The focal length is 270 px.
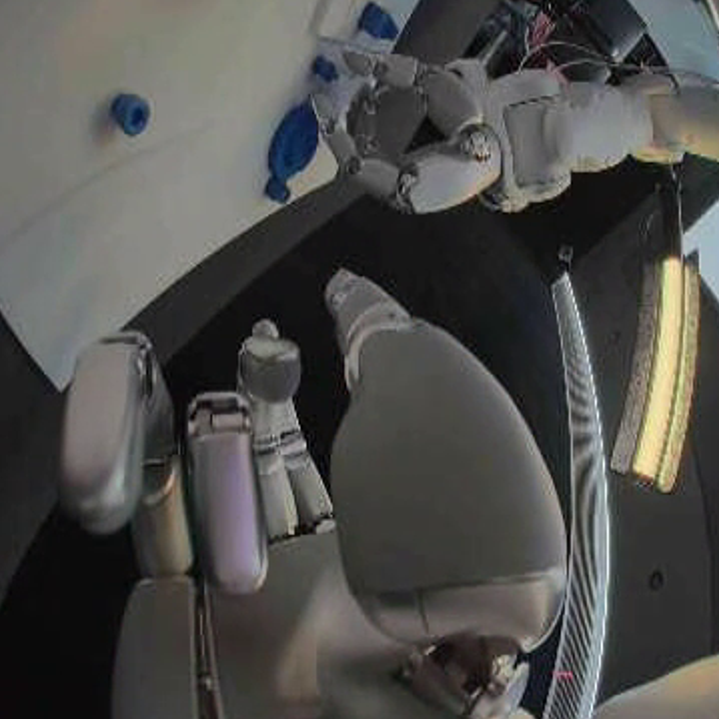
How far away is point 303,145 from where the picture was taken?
0.704ft

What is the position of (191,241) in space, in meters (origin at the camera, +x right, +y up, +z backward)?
(-0.133, 0.077, -0.181)

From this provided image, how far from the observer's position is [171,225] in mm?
149

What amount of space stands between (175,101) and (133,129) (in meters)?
0.04

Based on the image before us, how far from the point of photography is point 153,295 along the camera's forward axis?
6.72 inches

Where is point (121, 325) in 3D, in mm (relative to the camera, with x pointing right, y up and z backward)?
(-174, 22, -148)

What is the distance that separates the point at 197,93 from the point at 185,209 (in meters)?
0.07

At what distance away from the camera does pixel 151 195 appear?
0.12 m

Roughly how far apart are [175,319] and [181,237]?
0.309ft

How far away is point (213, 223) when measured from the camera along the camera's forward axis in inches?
7.63

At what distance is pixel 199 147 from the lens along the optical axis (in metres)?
0.13

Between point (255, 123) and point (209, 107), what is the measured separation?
50 millimetres

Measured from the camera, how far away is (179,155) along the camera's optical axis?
0.12 metres

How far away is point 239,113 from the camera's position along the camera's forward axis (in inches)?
5.55

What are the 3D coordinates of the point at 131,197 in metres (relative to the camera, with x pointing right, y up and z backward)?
(-0.125, 0.075, -0.105)

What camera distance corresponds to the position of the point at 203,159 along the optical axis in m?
0.14
